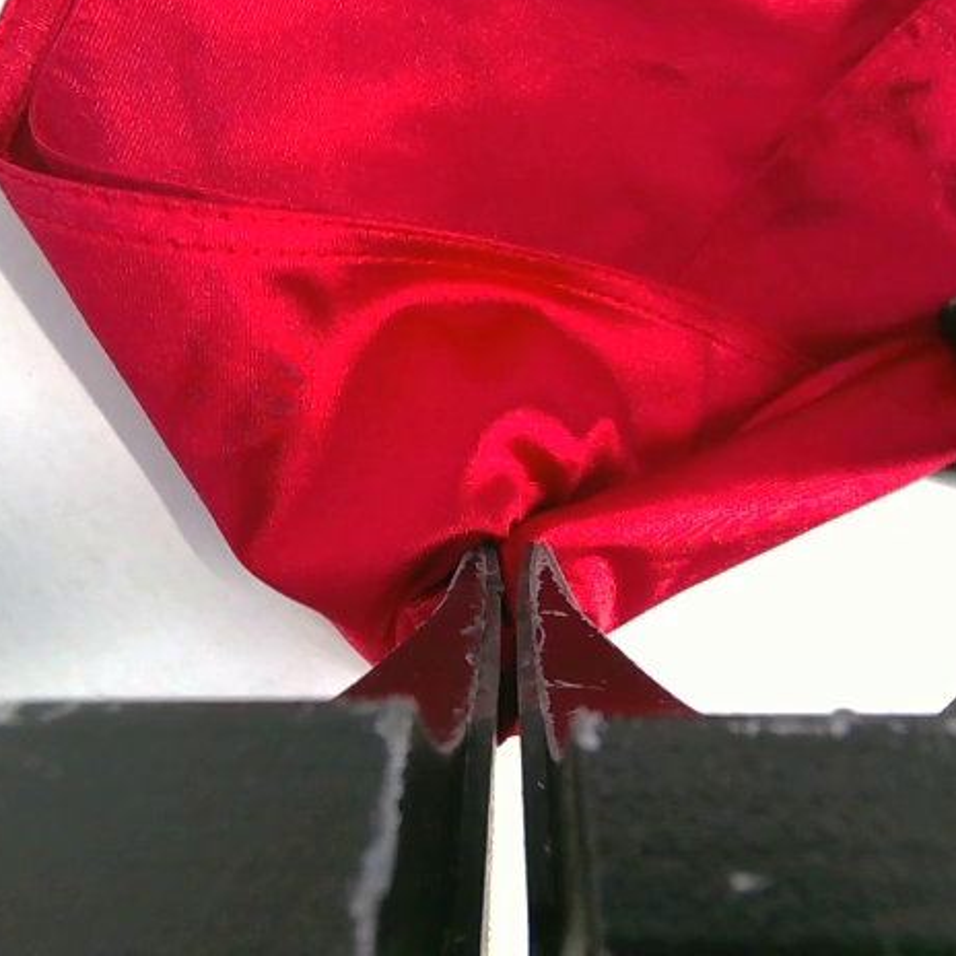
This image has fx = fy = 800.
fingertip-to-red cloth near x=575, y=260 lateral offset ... 1.6 cm to the right
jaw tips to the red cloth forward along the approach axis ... 5.6 cm
